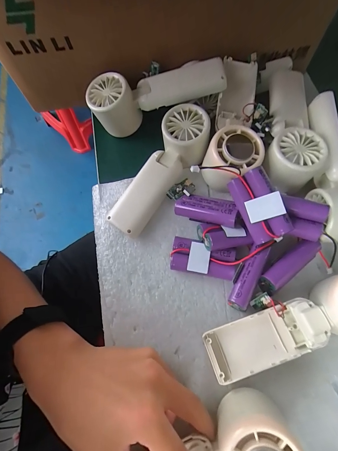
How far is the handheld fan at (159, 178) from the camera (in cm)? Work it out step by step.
Edge pixels: (200, 108), (127, 234)
True size ≈ 17.2 cm
Size in the image = √((200 − 127)² + (234 − 108)²) = 146 px
Focal length ≈ 230 px
Depth = focal length × true size / size in the image = 230 × 17.2 / 146 = 27.1 cm
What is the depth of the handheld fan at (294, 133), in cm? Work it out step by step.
Edge pixels: (299, 71), (292, 193)
True size ≈ 13.9 cm
Size in the image = √((299 − 292)² + (193 − 71)²) = 122 px
Depth = focal length × true size / size in the image = 230 × 13.9 / 122 = 26.2 cm
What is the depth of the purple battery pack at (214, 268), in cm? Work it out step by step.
Edge pixels: (171, 254), (237, 267)
True size ≈ 7.0 cm
Size in the image = √((237 − 171)² + (267 − 254)²) = 67 px
Depth = focal length × true size / size in the image = 230 × 7.0 / 67 = 24.0 cm
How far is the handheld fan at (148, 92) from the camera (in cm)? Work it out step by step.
Edge pixels: (95, 116), (219, 57)
True size ≈ 17.4 cm
Size in the image = √((219 − 95)² + (116 − 57)²) = 137 px
Depth = focal length × true size / size in the image = 230 × 17.4 / 137 = 29.2 cm
